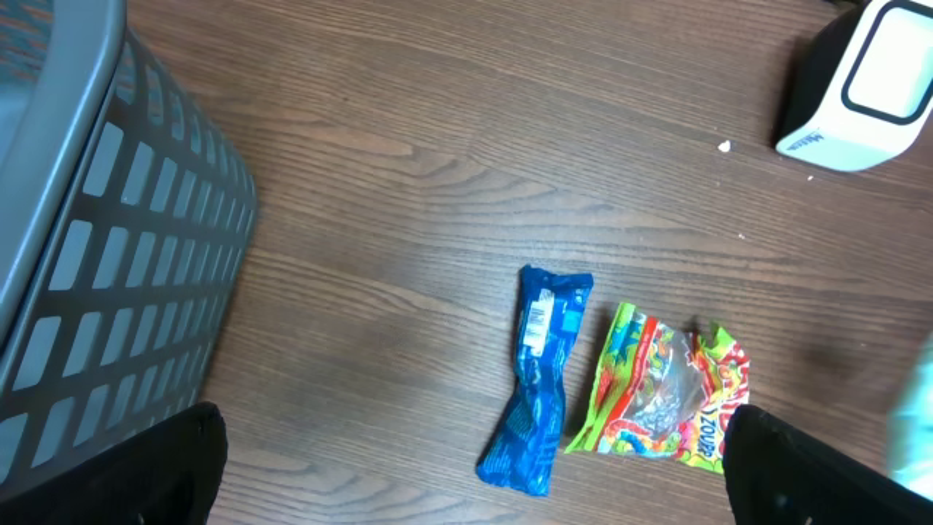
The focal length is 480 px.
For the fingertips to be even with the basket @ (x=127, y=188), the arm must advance 0.12 m.
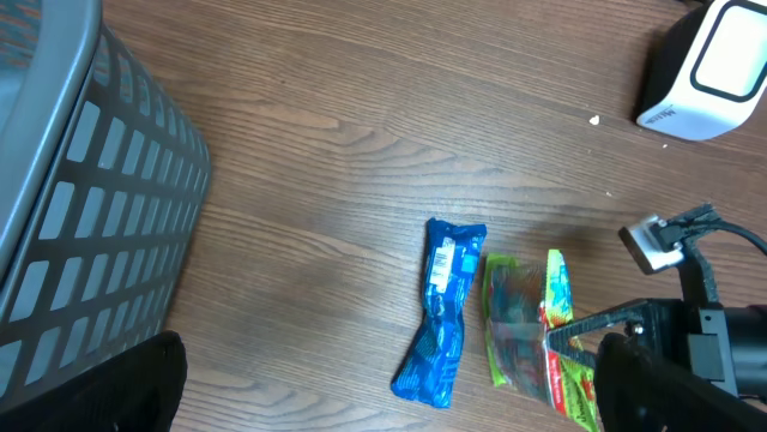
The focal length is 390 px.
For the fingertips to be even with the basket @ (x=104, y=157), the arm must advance 0.12 m.
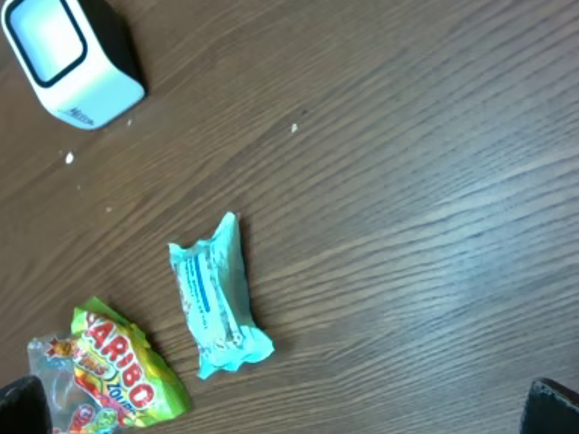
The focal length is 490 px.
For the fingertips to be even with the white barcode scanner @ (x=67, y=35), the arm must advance 0.40 m.
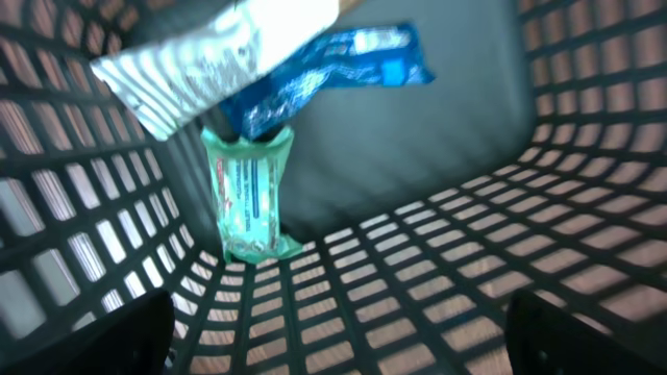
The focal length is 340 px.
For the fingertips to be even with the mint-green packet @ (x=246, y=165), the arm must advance 0.19 m.
